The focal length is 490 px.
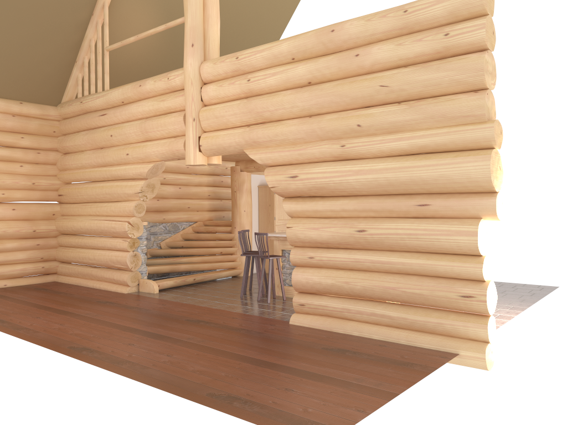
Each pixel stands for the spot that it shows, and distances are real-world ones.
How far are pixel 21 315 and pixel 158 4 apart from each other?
8071 millimetres

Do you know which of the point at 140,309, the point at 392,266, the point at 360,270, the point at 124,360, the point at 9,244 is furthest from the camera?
the point at 9,244

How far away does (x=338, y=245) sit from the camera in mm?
7154

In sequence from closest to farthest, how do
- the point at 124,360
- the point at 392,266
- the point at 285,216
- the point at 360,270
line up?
the point at 124,360, the point at 392,266, the point at 360,270, the point at 285,216

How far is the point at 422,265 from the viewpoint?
20.6 feet

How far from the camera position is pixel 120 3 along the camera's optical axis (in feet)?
38.2

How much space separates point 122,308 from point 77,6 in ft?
22.9

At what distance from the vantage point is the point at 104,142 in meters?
11.0

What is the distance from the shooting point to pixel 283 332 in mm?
7007

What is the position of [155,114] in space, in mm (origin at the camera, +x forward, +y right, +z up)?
(10021, -2616, 1994)

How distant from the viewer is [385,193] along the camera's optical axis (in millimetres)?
6730

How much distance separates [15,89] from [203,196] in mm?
5217

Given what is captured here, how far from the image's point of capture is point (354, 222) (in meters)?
6.95

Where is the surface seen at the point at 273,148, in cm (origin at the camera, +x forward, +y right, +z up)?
(793, -16, 104)

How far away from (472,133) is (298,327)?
365cm

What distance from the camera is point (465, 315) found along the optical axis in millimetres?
6028

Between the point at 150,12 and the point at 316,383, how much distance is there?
10589 mm

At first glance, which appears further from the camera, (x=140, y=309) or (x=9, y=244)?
(x=9, y=244)

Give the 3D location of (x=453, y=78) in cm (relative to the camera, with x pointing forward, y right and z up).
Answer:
(602, 208, 165)

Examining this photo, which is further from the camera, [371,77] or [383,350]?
[371,77]

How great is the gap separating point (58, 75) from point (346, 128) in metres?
8.28

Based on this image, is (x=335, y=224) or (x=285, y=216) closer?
(x=335, y=224)

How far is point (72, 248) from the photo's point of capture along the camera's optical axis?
12.0 metres
